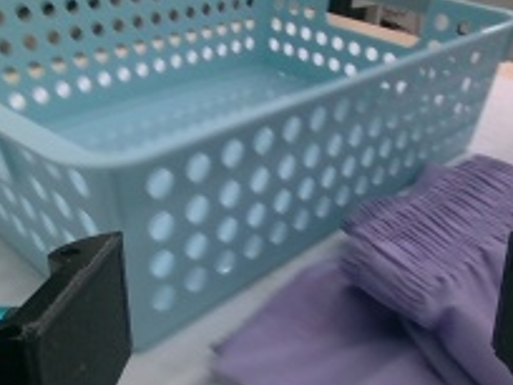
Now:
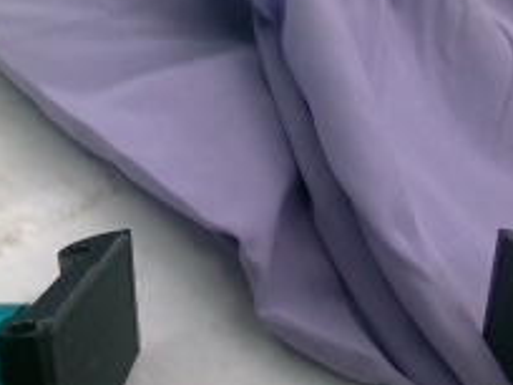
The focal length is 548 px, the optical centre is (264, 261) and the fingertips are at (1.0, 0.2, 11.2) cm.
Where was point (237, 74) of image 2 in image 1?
[416, 372]
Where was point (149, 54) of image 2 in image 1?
[348, 367]
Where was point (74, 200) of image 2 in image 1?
out of view
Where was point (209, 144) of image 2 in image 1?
out of view
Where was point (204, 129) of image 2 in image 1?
out of view
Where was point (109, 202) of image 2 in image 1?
out of view
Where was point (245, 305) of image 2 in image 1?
out of view
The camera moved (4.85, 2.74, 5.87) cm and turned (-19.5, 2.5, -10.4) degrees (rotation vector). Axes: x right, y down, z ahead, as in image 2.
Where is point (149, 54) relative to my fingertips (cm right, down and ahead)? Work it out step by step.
Same point in image 1: (348, 367)
Lens distortion: small
With the camera's turn undone = (348, 367) rotated by (19.5, -2.5, 10.4) degrees = (320, 191)
Shift in x = 320 - 149 = 171 px
Pixels from centre = 320 - 264 = 56 px
Depth = (focal length * move right - pixels from centre * move ahead) / shift = (548 * 4.85 - 56 * 5.87) / 171 = (2657.8 - 328.72) / 171 = 2329.08 / 171 = 13.6 cm
Right of the camera = (x - centre x) * depth / focal length = (149 - 264) * 13.6 / 548 = -2.9 cm
Down from the camera = (y - centre y) * depth / focal length = (54 - 261) * 13.6 / 548 = -5.1 cm
From the fingertips = (right, down, depth) - fingertips = (-2.9, -5.1, 13.6) - (1.0, 0.2, 11.2) = (-3.9, -5.3, 2.4) cm
If I closed now, would that point be between the fingertips? no
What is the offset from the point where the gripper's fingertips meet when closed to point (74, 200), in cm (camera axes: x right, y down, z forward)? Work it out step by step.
Same point in image 1: out of view, so can't triangulate
Estimated depth ≈ 12.1 cm
Right of the camera = (x - centre x) * depth / focal length = (74 - 264) * 12.1 / 548 = -4.2 cm
Down from the camera = (y - centre y) * depth / focal length = (200 - 261) * 12.1 / 548 = -1.3 cm
From the fingertips = (right, down, depth) - fingertips = (-4.2, -1.3, 12.1) - (1.0, 0.2, 11.2) = (-5.2, -1.5, 0.9) cm
If I closed now, would that point be between the fingertips? no
